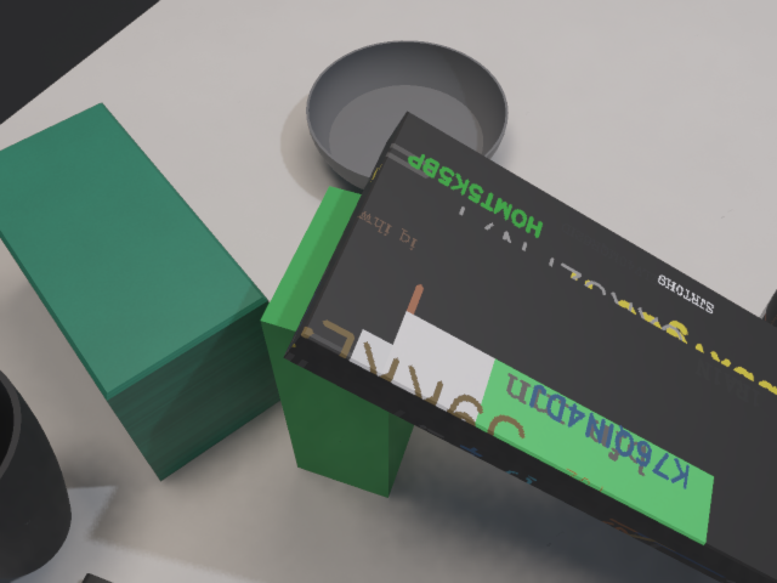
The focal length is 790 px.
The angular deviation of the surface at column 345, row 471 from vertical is 0 deg.
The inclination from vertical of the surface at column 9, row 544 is 7 deg.
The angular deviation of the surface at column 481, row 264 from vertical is 67 deg.
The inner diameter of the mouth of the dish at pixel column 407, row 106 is 79 mm.
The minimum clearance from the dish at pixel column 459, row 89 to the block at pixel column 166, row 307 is 65 mm.
